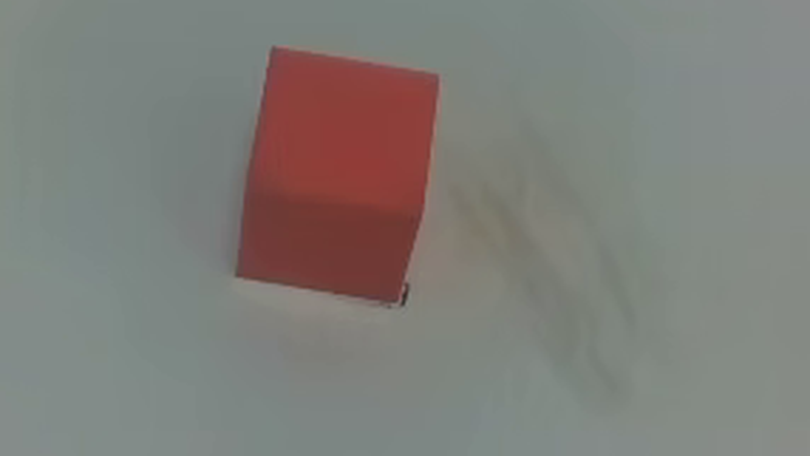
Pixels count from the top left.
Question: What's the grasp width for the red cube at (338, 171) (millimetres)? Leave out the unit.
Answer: 38

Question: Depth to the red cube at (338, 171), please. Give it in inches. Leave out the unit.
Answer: 14.2

